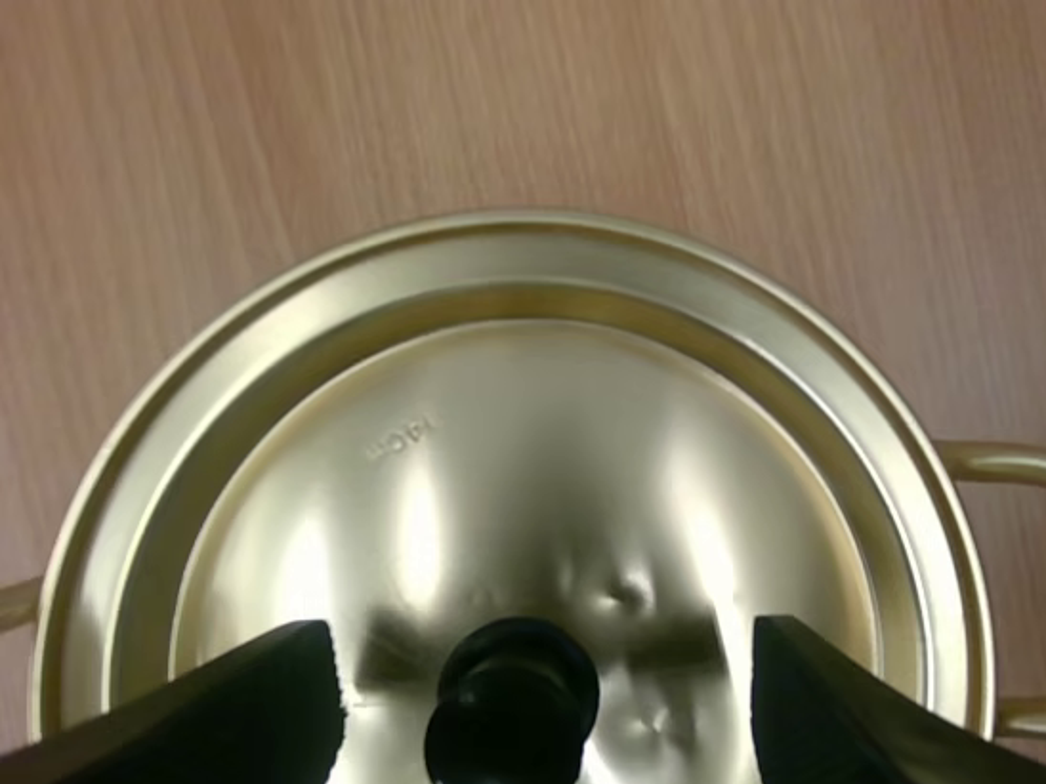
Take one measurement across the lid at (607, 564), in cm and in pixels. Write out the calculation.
True span ~ 16.6 cm
Edges: (52, 564), (970, 564)
Span in pixels = 970 - 52 = 918 px
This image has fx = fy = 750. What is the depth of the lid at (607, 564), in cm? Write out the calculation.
Distance from the camera = focal length * true span / span in pixels = 750 * 16.6 / 918 = 13.6 cm
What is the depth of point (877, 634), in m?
0.15
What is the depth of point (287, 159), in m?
0.20
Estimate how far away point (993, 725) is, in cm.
13.6
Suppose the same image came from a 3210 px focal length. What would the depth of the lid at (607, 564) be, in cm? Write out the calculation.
Distance from the camera = focal length * true span / span in pixels = 3210 * 16.6 / 918 = 58.0 cm
